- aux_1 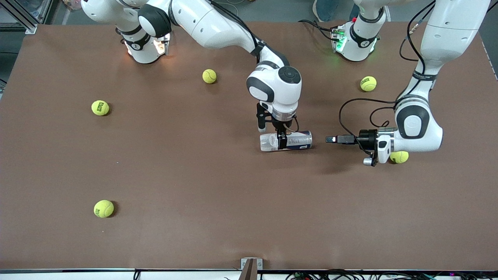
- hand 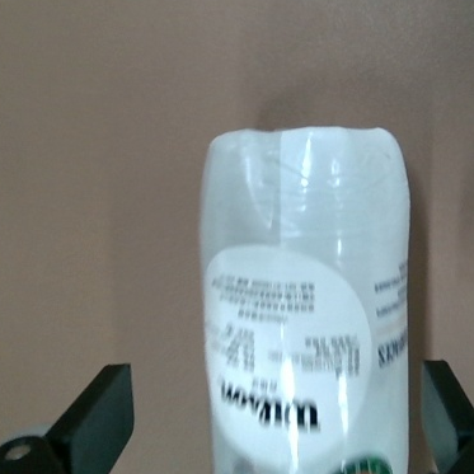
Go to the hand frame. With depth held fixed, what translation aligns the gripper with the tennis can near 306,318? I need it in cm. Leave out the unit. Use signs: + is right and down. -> (1.0, -2.1)
